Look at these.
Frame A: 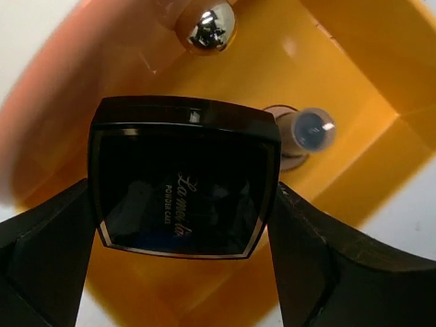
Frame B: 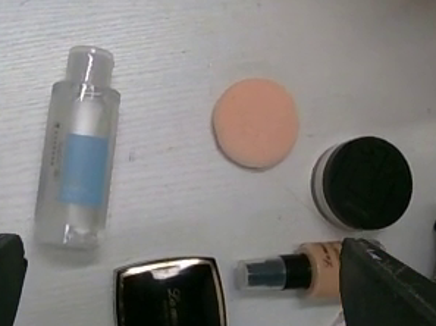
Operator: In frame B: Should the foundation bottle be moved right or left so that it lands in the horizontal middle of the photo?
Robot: left
